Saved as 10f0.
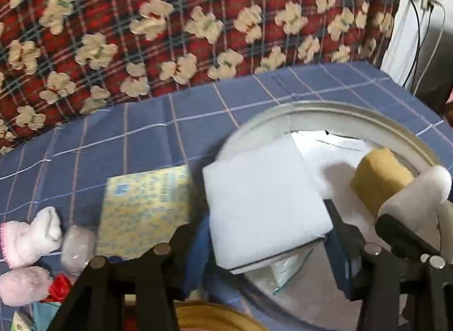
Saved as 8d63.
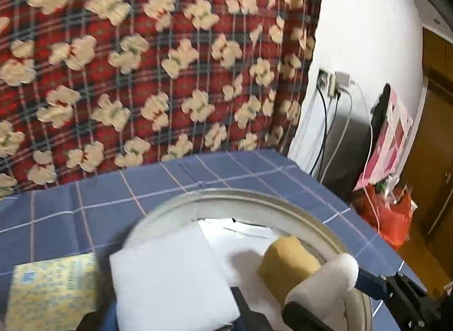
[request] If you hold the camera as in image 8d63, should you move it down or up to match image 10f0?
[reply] down
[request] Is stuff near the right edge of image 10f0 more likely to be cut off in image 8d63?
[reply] no
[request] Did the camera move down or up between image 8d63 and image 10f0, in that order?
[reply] down
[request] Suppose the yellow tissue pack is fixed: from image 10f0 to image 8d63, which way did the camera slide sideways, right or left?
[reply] right
